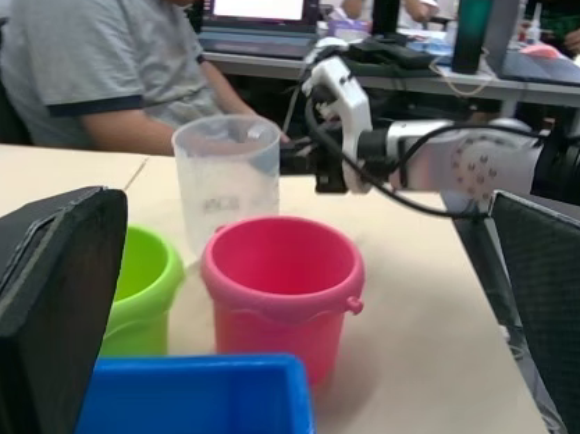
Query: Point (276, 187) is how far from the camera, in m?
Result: 0.472 meters
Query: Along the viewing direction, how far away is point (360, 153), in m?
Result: 0.450 meters
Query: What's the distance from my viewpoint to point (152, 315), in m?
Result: 0.328 meters
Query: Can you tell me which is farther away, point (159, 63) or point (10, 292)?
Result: point (159, 63)
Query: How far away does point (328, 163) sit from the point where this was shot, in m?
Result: 0.473 meters
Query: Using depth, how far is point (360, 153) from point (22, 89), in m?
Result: 0.672 meters
